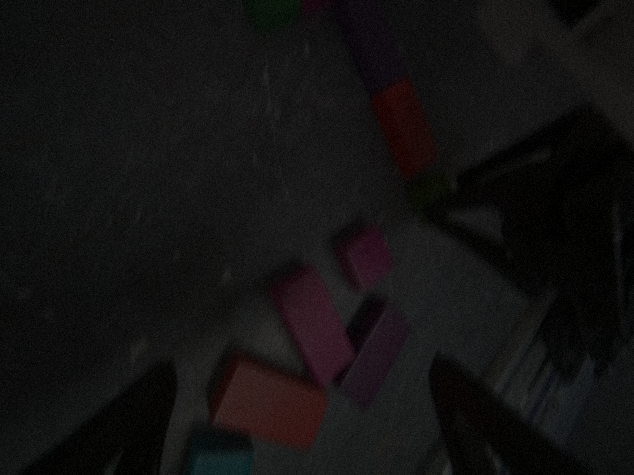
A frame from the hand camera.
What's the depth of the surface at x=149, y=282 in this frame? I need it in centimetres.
13.0 centimetres
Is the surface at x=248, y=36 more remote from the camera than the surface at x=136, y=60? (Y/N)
Y
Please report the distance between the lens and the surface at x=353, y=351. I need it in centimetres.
16.9 centimetres
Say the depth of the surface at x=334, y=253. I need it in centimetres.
17.9 centimetres
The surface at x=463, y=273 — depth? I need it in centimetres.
24.0 centimetres
